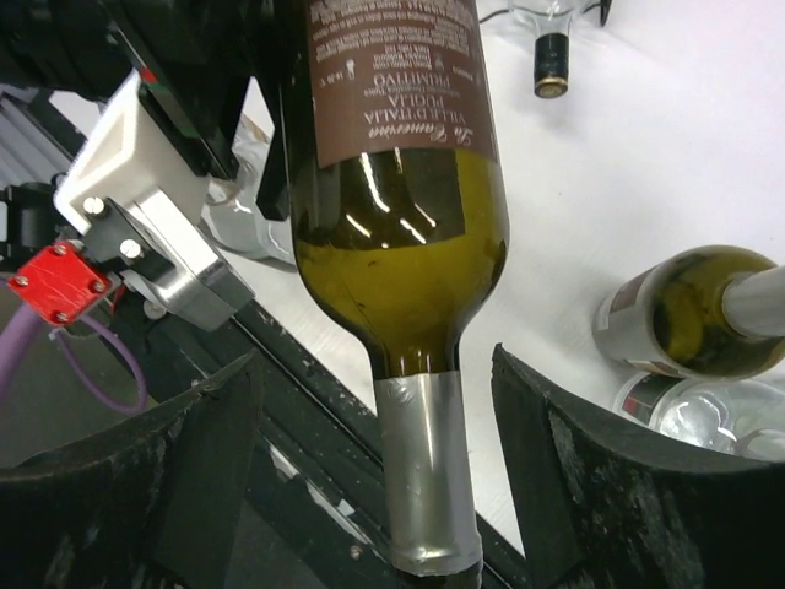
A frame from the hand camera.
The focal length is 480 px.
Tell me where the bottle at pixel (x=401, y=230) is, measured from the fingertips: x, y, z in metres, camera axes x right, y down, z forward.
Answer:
[0.008, -0.038, -0.015]
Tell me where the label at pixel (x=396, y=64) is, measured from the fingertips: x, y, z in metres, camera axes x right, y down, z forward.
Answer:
[0.006, -0.086, -0.012]
